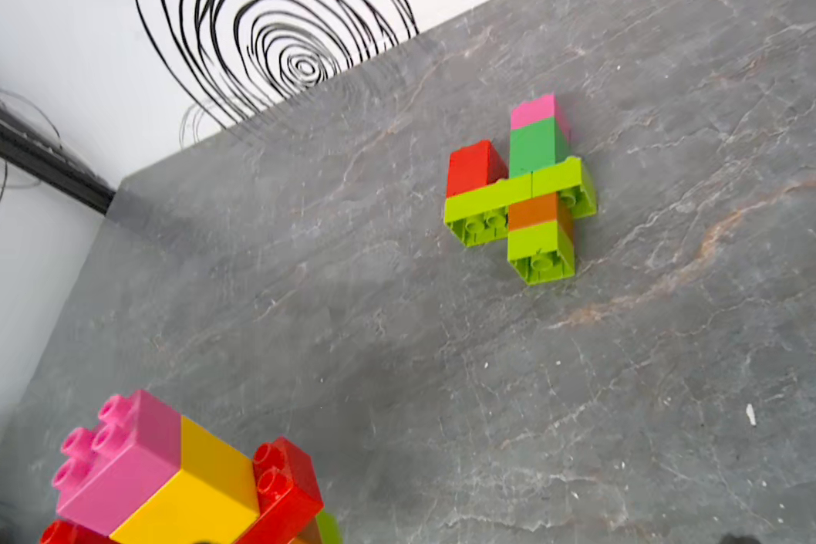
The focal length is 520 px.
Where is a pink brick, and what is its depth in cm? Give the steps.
Location: (123, 460)
Edge pixels: (85, 429), (149, 497)
Size in the image = sqrt((149 - 85)^2 + (497 - 429)^2) = 93 px
Real size ≈ 3.2 cm
Distance = focal length * real size / size in the image = 520 * 3.2 / 93 = 17.9 cm
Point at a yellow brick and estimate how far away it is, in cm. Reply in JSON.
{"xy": [201, 508], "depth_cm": 18.8}
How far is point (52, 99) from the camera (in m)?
0.676
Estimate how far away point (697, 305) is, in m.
0.272
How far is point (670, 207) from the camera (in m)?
0.304
